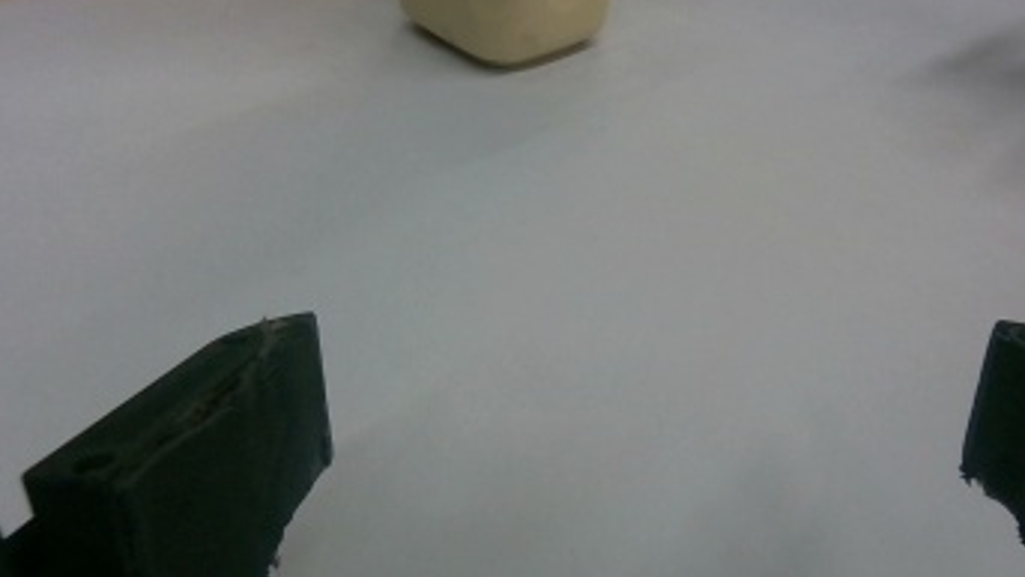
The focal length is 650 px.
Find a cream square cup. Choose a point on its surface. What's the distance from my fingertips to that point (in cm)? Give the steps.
Where the fingertips would meet: pixel (643, 329), depth ≈ 11.2 cm
Cream square cup: pixel (512, 10), depth ≈ 27.2 cm
Ahead = object depth - fingertip depth = 27.2 - 11.2 = 16.0 cm
Right of the fingertips ≈ -4.1 cm
Down from the fingertips ≈ -13.1 cm
Total distance = sqrt(ahead^2 + right^2 + down^2) = sqrt(16.0^2 + (-4.1)^2 + (-13.1)^2) = 21.1 cm
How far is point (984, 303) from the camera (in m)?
0.219
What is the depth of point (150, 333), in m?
0.171
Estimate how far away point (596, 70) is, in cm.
30.8
